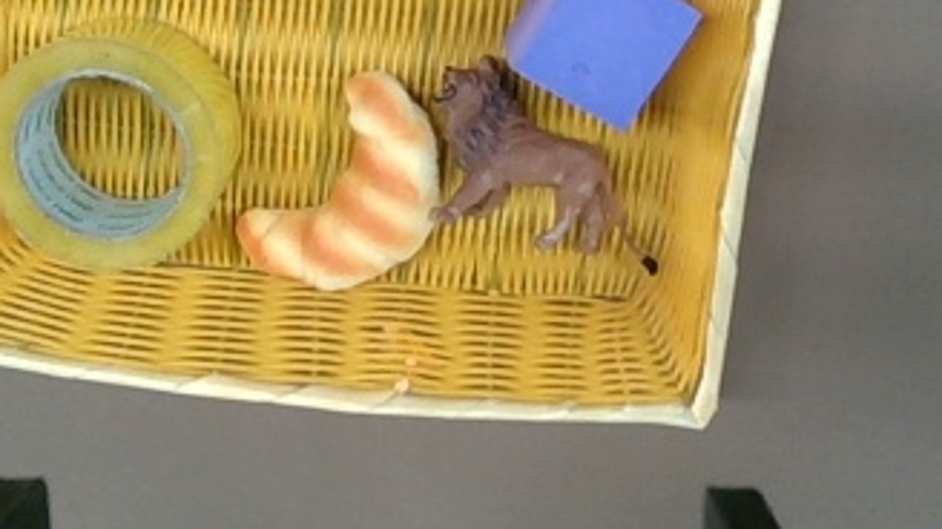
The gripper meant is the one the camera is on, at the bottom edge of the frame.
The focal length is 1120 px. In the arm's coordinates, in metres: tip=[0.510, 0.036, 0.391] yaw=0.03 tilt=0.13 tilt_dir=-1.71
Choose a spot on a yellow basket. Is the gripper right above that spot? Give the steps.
Yellow basket: pixel (489, 326)
Going straight down, the gripper lands at: (447, 37)
Offset right in the picture ≈ 0.020 m
Offset up in the picture ≈ -0.142 m
Picture right, in the arm's axes = (cos(yaw), sin(yaw)) = (cos(0.03), sin(0.03)) = (1.000, 0.030)
Picture up, in the arm's axes = (-sin(yaw), cos(yaw)) = (-0.030, 1.000)
Move = offset right * picture right + offset up * picture up = 0.020 * (1.000, 0.030) + (-0.142) * (-0.030, 1.000) = (0.024, -0.141) m
Target = tip + move = (0.510, 0.036) + (0.024, -0.141) = (0.534, -0.105) m
Length of the move = sqrt(0.024^2 + (-0.141)^2) = 0.143 m
Lined up (within 0.02 m)? 0.143 >= 0.02, so no
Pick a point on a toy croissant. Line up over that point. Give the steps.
Toy croissant: pixel (374, 219)
Going straight down, the gripper lands at: (447, 37)
Offset right in the picture ≈ -0.034 m
Offset up in the picture ≈ -0.082 m
Picture right, in the arm's axes = (cos(yaw), sin(yaw)) = (cos(0.03), sin(0.03)) = (1.000, 0.030)
Picture up, in the arm's axes = (-sin(yaw), cos(yaw)) = (-0.030, 1.000)
Move = offset right * picture right + offset up * picture up = -0.034 * (1.000, 0.030) + (-0.082) * (-0.030, 1.000) = (-0.032, -0.083) m
Target = tip + move = (0.510, 0.036) + (-0.032, -0.083) = (0.478, -0.047) m
Length of the move = sqrt((-0.032)^2 + (-0.083)^2) = 0.089 m
Lined up before moving (within 0.02 m)? 0.089 >= 0.02, so no
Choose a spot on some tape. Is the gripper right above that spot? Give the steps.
Tape: pixel (73, 219)
Going straight down, the gripper lands at: (447, 37)
Offset right in the picture ≈ -0.177 m
Offset up in the picture ≈ -0.079 m
Picture right, in the arm's axes = (cos(yaw), sin(yaw)) = (cos(0.03), sin(0.03)) = (1.000, 0.030)
Picture up, in the arm's axes = (-sin(yaw), cos(yaw)) = (-0.030, 1.000)
Move = offset right * picture right + offset up * picture up = -0.177 * (1.000, 0.030) + (-0.079) * (-0.030, 1.000) = (-0.175, -0.084) m
Target = tip + move = (0.510, 0.036) + (-0.175, -0.084) = (0.335, -0.048) m
Length of the move = sqrt((-0.175)^2 + (-0.084)^2) = 0.194 m
Lined up (within 0.02 m)? 0.194 >= 0.02, so no
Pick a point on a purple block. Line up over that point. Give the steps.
Purple block: pixel (598, 33)
Going straight down, the gripper lands at: (447, 37)
Offset right in the picture ≈ 0.067 m
Offset up in the picture ≈ 0.013 m
Picture right, in the arm's axes = (cos(yaw), sin(yaw)) = (cos(0.03), sin(0.03)) = (1.000, 0.030)
Picture up, in the arm's axes = (-sin(yaw), cos(yaw)) = (-0.030, 1.000)
Move = offset right * picture right + offset up * picture up = 0.067 * (1.000, 0.030) + 0.013 * (-0.030, 1.000) = (0.067, 0.015) m
Target = tip + move = (0.510, 0.036) + (0.067, 0.015) = (0.577, 0.051) m
Length of the move = sqrt(0.067^2 + 0.015^2) = 0.069 m
Lined up before moving (within 0.02 m)? 0.069 >= 0.02, so no
